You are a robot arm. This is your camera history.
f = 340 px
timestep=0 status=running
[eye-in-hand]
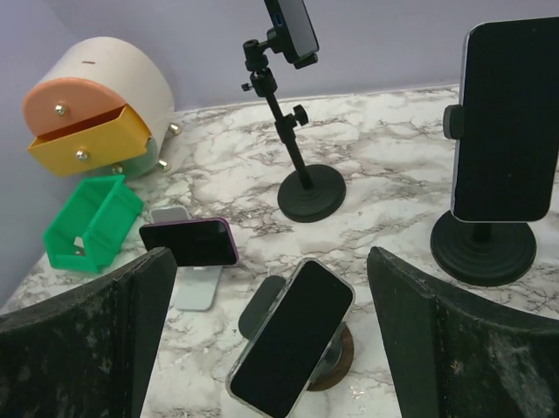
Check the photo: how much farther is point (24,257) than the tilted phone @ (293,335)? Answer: approximately 404 millimeters
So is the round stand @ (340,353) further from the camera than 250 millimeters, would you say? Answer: yes
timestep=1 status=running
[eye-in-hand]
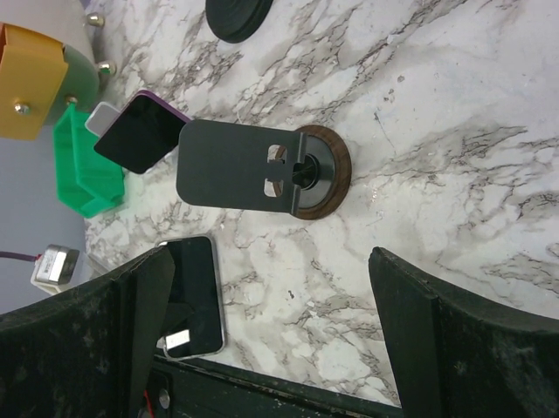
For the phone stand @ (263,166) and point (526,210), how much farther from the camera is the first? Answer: approximately 53 millimeters
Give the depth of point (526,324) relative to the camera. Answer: approximately 65 millimeters
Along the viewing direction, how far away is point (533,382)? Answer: approximately 54 millimeters
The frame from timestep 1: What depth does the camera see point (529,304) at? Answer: approximately 226 millimeters
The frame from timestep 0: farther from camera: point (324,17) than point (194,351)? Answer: yes
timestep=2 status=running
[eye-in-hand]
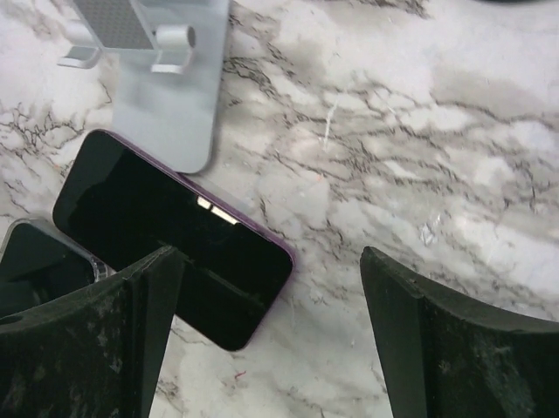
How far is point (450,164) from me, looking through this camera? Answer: approximately 179 millimeters
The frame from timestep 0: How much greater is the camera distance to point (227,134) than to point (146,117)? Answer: approximately 102 millimeters
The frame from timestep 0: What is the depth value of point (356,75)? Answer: approximately 666 millimeters
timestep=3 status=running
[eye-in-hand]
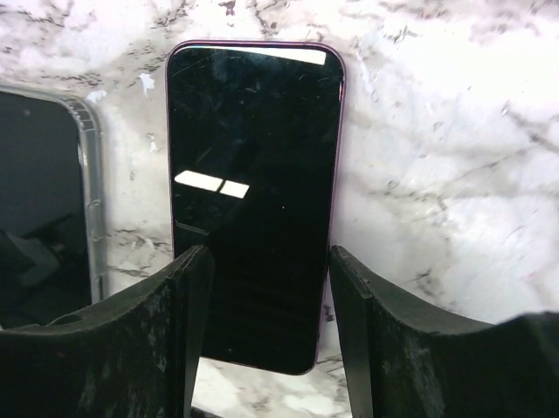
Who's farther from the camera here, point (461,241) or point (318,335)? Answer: point (318,335)
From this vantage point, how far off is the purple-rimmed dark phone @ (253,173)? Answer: approximately 142 millimeters
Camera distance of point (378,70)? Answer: approximately 125 millimeters
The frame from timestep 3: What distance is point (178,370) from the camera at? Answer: approximately 103 millimeters
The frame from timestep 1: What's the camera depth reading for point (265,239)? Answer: approximately 387 millimeters
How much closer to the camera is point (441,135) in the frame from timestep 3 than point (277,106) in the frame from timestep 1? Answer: 246 millimeters
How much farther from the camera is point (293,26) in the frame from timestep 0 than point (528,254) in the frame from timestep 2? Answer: 137 millimeters
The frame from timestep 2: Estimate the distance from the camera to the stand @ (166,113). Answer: approximately 201 millimeters
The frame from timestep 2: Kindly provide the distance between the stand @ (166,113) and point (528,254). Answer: approximately 211 millimeters
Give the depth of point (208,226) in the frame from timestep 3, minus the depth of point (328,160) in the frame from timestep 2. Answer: -37 millimeters
